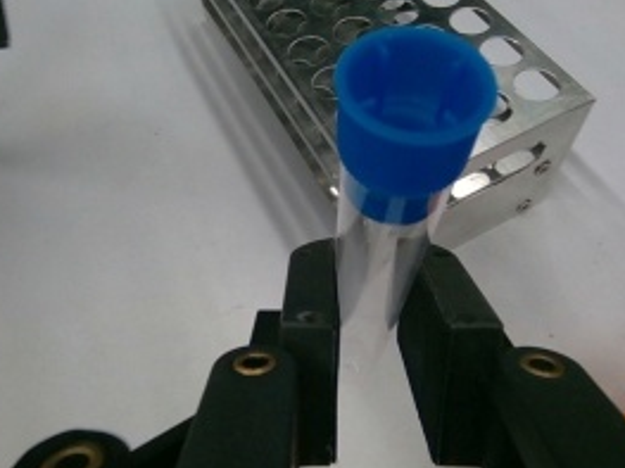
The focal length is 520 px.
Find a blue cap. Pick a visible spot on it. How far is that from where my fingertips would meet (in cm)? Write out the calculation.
Where the fingertips would meet: pixel (356, 272), depth: about 11.2 cm
Blue cap: pixel (414, 86), depth: about 5.6 cm
Ahead = object depth - fingertip depth = 5.6 - 11.2 = -5.6 cm
Right of the fingertips: about 0.2 cm
Down from the fingertips: about -2.3 cm
Distance = sqrt(ahead^2 + right^2 + down^2) = sqrt((-5.6)^2 + 0.2^2 + (-2.3)^2) = 6.1 cm
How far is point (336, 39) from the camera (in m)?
0.234
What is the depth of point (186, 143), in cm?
31.1
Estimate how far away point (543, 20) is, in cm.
33.3
